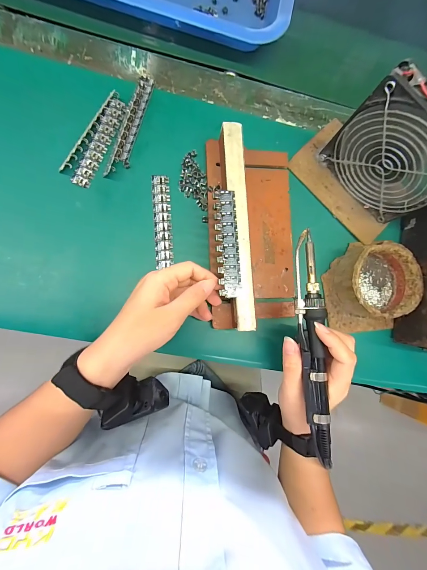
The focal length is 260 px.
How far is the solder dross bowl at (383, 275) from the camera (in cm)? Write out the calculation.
Edges: (387, 241), (387, 318)
Physical size ≈ 9.0 cm
Apparent size = 318 - 241 = 77 px
Distance from the camera = focal length · physical size / apparent size = 260 · 9.0 / 77 = 30.4 cm
